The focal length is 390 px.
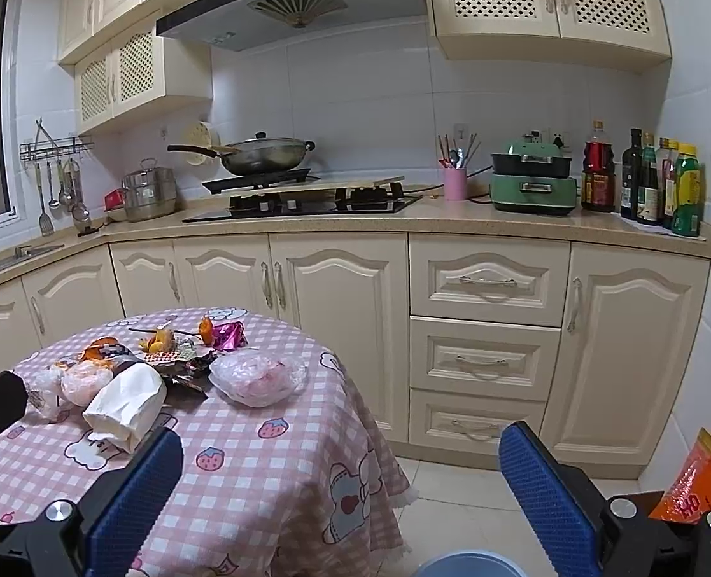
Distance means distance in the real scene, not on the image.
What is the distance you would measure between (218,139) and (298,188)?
2.707 feet

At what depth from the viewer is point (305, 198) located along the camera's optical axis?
1.240 metres

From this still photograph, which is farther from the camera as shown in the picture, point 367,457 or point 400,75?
point 400,75

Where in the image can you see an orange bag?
(701, 491)

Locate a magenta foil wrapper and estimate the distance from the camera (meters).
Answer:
[230, 335], 0.437 meters

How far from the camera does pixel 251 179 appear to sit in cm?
123.6

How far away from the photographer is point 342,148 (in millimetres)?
1508

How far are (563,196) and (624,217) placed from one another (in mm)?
245

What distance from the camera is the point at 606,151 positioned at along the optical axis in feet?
3.231

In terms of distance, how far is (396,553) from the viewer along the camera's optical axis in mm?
447

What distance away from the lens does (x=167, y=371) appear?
0.452m

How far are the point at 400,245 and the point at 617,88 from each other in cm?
106.1

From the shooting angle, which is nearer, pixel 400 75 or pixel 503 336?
pixel 503 336

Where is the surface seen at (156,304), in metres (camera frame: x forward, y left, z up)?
(1.362, 0.754, -0.051)

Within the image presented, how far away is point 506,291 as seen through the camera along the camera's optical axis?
915 millimetres

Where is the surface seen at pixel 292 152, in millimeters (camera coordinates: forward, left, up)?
(1331, 220, 485)

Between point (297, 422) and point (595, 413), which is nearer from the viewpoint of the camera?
point (297, 422)

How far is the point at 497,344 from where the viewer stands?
96.2 cm

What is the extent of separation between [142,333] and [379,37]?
1.368 meters

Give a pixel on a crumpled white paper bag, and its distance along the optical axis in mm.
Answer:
(128, 402), 320 mm

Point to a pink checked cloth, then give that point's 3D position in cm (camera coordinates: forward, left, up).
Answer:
[275, 485], at (27.1, 6.1, -15.1)
